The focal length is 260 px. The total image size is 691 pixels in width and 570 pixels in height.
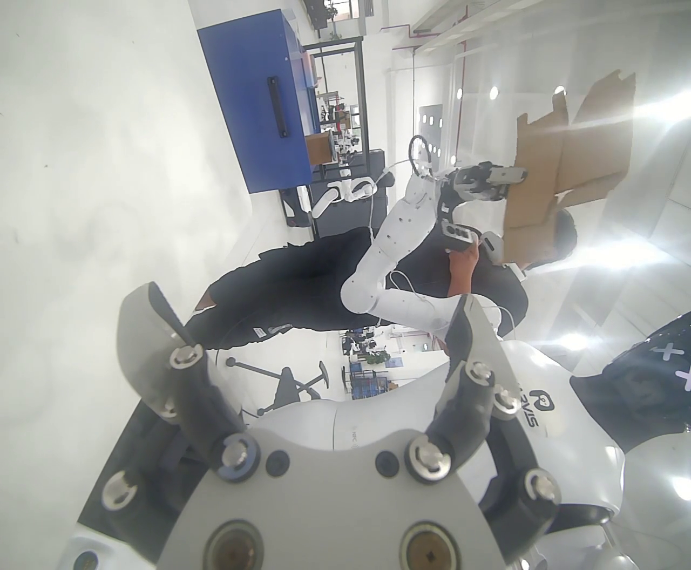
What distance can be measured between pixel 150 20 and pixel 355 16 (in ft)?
25.218

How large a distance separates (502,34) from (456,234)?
25.156 ft

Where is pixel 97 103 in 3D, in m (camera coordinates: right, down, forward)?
(-0.257, -0.196, 0.255)

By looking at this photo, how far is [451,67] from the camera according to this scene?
6044 mm

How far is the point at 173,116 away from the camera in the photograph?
38.5cm

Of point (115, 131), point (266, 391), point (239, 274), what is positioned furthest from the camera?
point (266, 391)

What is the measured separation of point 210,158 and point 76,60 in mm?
260

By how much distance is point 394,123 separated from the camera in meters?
6.591

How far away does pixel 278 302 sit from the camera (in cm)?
94.8

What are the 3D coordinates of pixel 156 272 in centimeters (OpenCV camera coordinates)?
(-23.0, -1.6, 32.4)

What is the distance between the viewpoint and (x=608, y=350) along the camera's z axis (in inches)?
140.00

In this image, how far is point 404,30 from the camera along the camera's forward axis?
224.41 inches

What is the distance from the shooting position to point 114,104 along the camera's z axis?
277 mm

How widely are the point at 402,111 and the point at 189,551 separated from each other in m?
8.032

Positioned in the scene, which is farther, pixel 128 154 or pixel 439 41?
pixel 439 41

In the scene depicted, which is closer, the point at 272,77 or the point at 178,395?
the point at 178,395

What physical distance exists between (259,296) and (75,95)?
77.5 centimetres

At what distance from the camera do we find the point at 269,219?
9.749 feet

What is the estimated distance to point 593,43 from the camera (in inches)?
134.87

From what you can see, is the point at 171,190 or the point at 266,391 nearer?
the point at 171,190

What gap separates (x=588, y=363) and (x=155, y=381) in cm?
560.5

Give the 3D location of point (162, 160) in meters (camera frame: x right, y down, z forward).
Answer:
(-0.245, -0.177, 0.355)

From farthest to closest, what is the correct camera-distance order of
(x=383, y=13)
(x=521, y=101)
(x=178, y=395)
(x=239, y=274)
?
(x=383, y=13) → (x=521, y=101) → (x=239, y=274) → (x=178, y=395)
